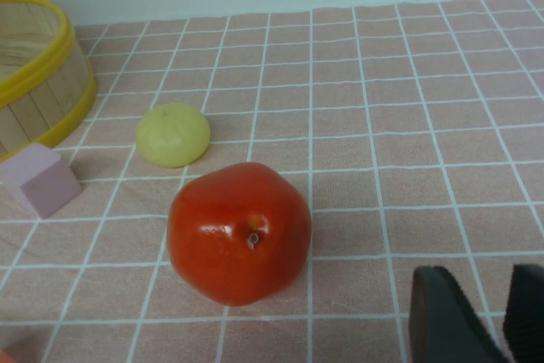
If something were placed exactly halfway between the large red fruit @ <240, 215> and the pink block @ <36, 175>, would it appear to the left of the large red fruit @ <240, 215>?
Yes
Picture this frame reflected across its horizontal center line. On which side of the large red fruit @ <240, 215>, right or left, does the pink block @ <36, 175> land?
Left
